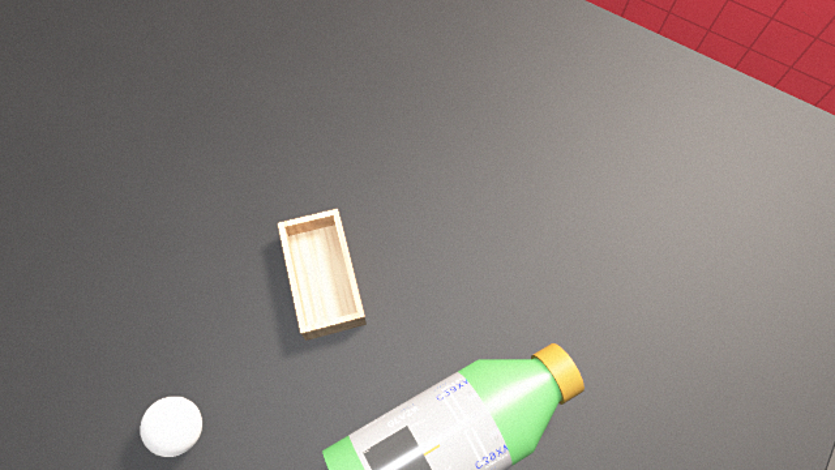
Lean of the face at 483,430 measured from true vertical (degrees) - 77°
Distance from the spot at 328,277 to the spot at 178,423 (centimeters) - 11.6 cm
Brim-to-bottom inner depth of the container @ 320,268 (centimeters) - 1.5 cm
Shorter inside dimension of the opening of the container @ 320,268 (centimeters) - 3.0 cm
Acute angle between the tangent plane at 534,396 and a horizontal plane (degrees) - 31°
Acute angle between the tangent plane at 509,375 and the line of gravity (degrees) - 52°
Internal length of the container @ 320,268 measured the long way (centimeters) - 6.4 cm
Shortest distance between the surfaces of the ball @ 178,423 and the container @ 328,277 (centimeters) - 6.8 cm
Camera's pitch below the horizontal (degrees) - 67°
